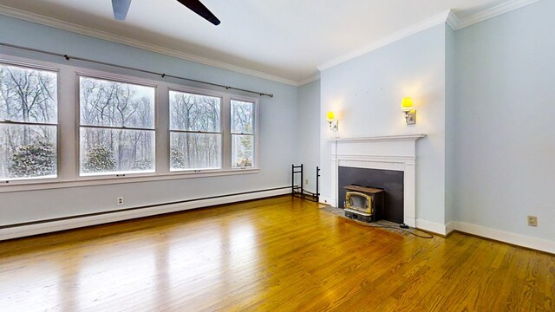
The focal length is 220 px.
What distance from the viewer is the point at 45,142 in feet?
9.89

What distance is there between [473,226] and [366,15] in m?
3.16

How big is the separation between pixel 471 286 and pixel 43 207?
493cm

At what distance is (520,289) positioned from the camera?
1.81m

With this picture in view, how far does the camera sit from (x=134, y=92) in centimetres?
366

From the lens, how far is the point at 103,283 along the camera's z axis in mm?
1883

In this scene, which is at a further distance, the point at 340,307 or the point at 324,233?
the point at 324,233

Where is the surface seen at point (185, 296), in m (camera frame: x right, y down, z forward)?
(-0.72, 1.10, 1.72)

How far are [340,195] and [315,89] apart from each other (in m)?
2.59

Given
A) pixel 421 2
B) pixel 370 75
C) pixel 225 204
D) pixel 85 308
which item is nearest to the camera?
pixel 85 308

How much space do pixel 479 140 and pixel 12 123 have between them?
6.07 metres

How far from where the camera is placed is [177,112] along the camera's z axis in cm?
408

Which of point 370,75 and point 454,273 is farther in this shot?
point 370,75

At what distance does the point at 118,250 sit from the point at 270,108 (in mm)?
3931

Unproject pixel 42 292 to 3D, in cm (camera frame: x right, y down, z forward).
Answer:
(-188, 110, 177)

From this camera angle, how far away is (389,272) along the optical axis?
2.06 metres

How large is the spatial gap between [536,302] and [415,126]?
2.17 m

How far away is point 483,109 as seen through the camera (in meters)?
2.87

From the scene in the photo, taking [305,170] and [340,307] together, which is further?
[305,170]

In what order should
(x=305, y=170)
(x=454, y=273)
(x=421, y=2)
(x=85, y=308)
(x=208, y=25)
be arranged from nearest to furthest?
(x=85, y=308) < (x=454, y=273) < (x=421, y=2) < (x=208, y=25) < (x=305, y=170)

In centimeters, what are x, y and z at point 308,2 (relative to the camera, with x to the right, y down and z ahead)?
(37, -185, 264)

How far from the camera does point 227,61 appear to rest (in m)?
4.42

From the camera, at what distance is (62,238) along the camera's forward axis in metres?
2.82
